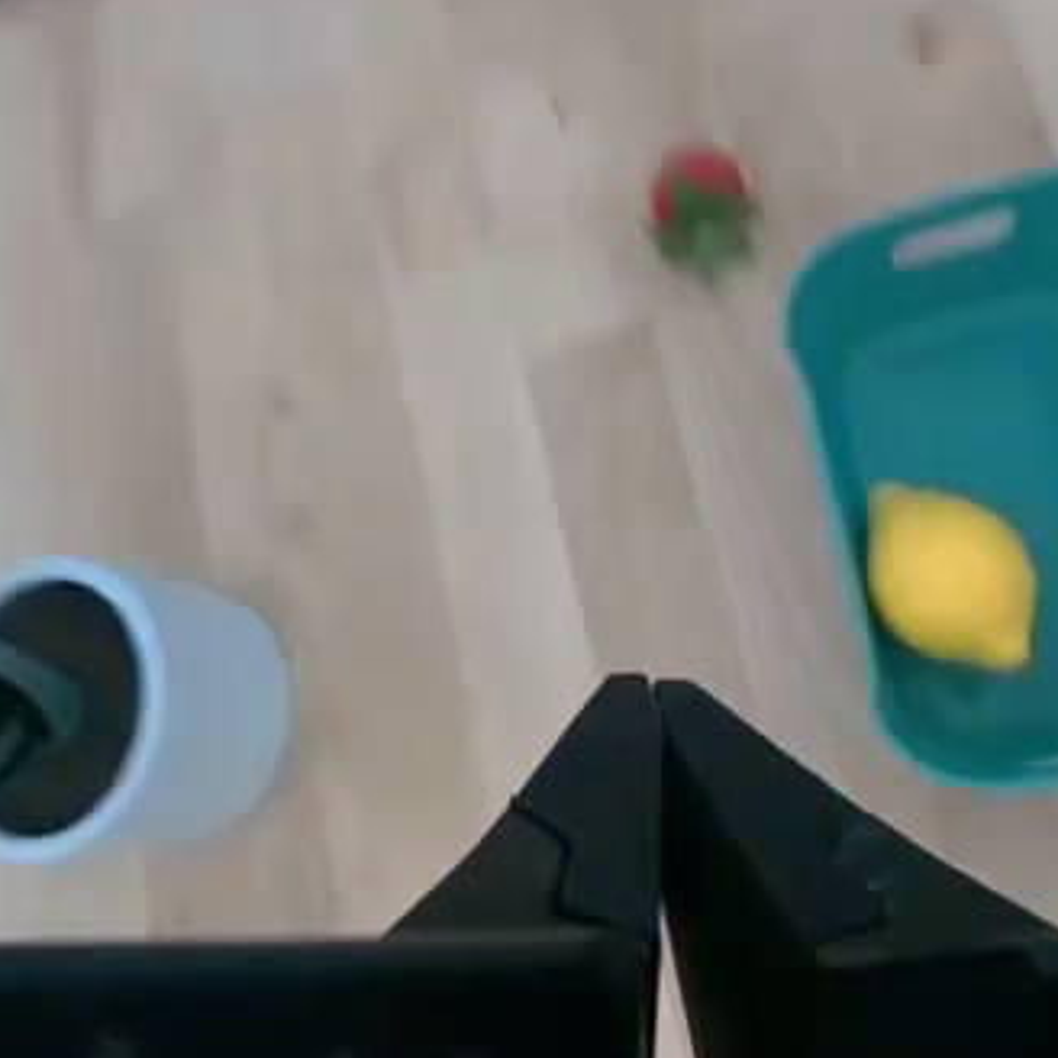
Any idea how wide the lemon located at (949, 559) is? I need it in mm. 42 millimetres
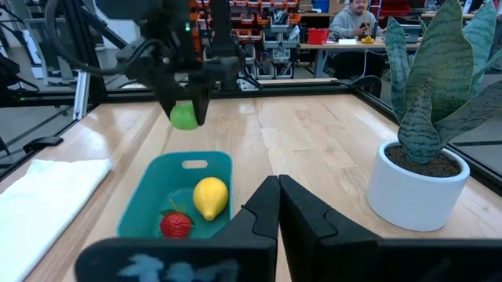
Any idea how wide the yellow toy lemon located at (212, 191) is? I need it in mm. 44 millimetres
